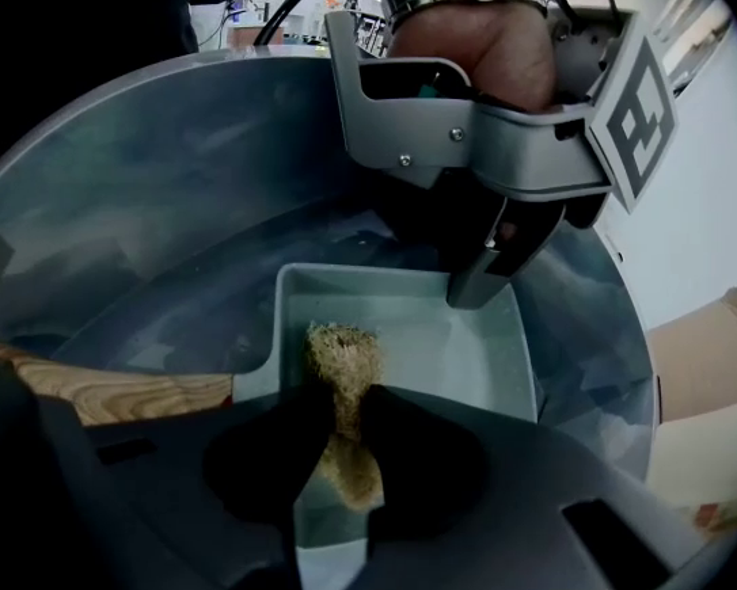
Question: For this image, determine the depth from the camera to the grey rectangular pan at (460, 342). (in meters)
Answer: Its depth is about 0.177 metres.

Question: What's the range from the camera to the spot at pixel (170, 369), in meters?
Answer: Maybe 0.094 metres.

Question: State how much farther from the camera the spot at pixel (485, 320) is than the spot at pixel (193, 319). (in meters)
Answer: It's 0.077 metres deeper.

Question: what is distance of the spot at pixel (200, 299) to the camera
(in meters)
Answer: Roughly 0.115 metres from the viewpoint.

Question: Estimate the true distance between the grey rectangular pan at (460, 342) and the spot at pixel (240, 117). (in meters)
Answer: About 0.224 metres.

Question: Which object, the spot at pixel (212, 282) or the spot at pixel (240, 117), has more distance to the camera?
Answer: The spot at pixel (212, 282) is farther.

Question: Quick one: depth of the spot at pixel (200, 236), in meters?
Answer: That's 0.114 metres.

